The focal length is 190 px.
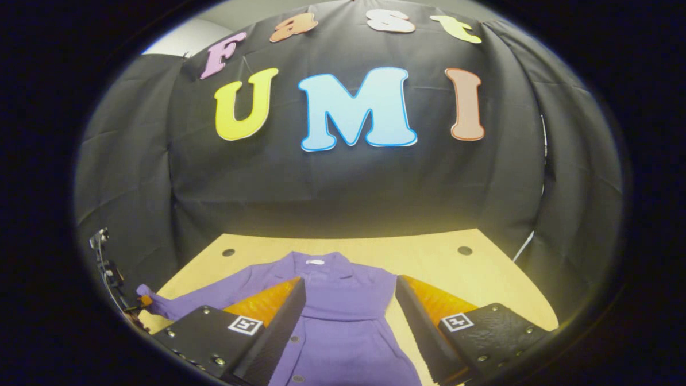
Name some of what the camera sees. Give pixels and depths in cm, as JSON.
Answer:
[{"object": "garment", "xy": [342, 334], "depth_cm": 24.1}]

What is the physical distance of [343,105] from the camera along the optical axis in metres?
0.47

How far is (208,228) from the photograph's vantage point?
69.4 centimetres

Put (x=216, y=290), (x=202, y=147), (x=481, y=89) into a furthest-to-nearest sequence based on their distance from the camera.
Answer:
(x=202, y=147)
(x=481, y=89)
(x=216, y=290)

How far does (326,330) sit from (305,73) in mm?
747

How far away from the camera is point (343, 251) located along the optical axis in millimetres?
547

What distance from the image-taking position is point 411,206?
1.845 feet

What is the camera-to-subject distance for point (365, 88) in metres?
0.45

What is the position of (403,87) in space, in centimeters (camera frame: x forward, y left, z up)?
(43.5, -17.1, 35.4)

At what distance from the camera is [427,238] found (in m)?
0.57

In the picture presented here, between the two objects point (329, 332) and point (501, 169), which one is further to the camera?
point (501, 169)

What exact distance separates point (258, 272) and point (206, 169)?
1.655 feet

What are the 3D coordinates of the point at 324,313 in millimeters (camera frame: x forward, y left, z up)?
(302, 40, -279)

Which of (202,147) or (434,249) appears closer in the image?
(434,249)

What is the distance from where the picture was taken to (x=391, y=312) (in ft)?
0.97

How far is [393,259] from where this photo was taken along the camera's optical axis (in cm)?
48.4

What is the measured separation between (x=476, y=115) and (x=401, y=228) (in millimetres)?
517

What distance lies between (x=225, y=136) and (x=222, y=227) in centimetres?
44.1
